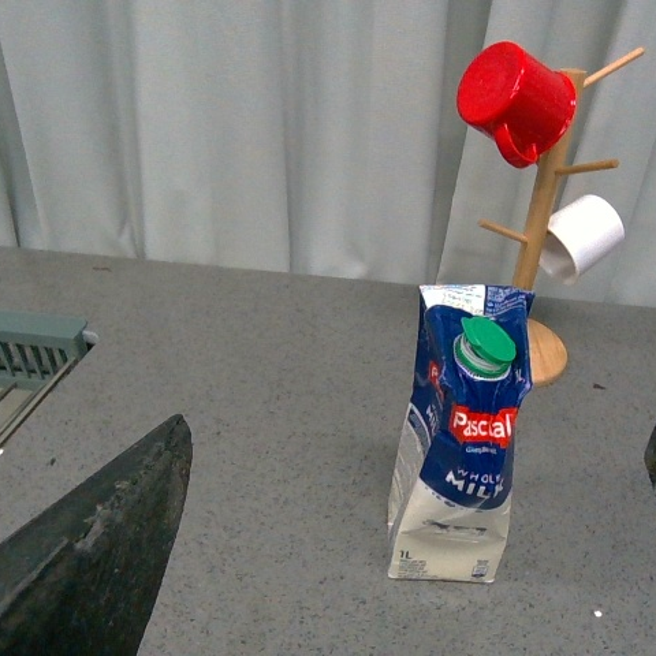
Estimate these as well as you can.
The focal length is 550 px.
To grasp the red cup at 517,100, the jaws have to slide right.
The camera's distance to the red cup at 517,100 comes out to 406 millimetres.
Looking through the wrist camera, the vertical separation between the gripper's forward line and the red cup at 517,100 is 17 millimetres up.
